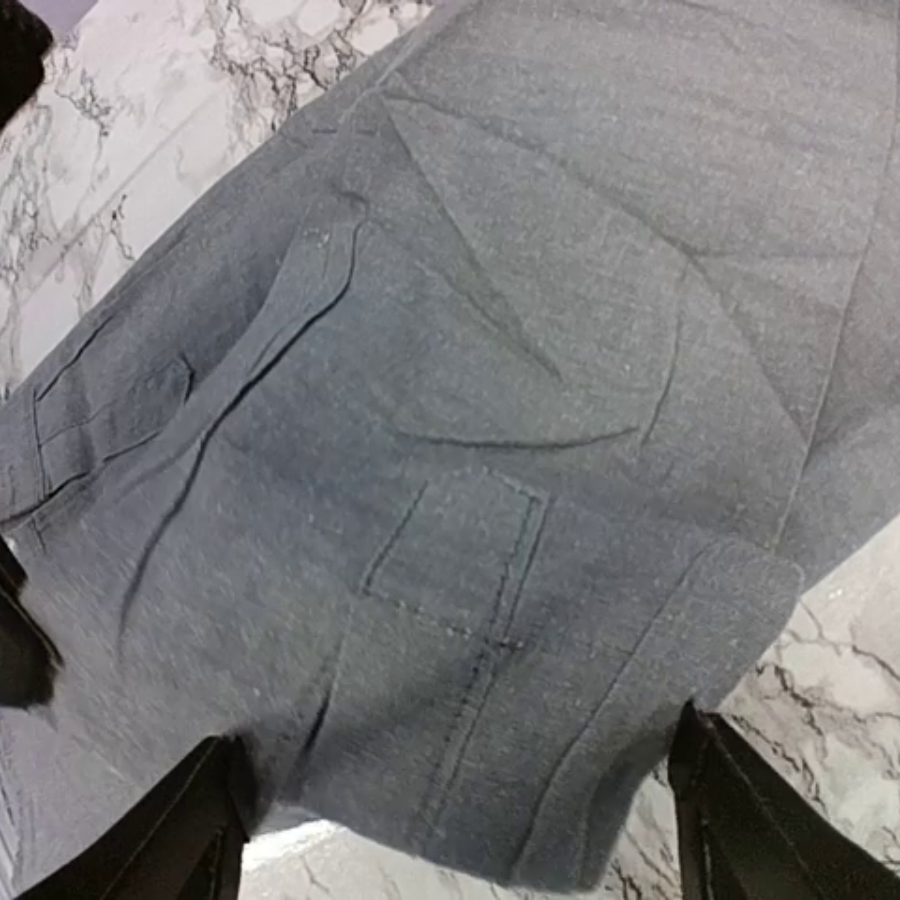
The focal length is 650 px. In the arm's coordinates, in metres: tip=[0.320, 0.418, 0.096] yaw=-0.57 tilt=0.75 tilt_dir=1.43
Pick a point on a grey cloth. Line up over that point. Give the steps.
Grey cloth: pixel (445, 464)
Where the gripper would land: (543, 699)
Error right in the picture ≈ -0.026 m
Error up in the picture ≈ 0.064 m
Picture right, in the arm's axes = (cos(yaw), sin(yaw)) = (cos(-0.57), sin(-0.57)) = (0.842, -0.540)
Picture up, in the arm's axes = (-sin(yaw), cos(yaw)) = (0.540, 0.842)
Move = error right · picture right + error up · picture up = -0.026 · (0.842, -0.540) + 0.064 · (0.540, 0.842) = (0.013, 0.068) m
Goal = tip + move = (0.320, 0.418) + (0.013, 0.068) = (0.333, 0.486) m
Length of the move = √(0.013² + 0.068²) = 0.069 m
Lined up before moving (within 0.02 m)? 0.069 ≥ 0.02, so no
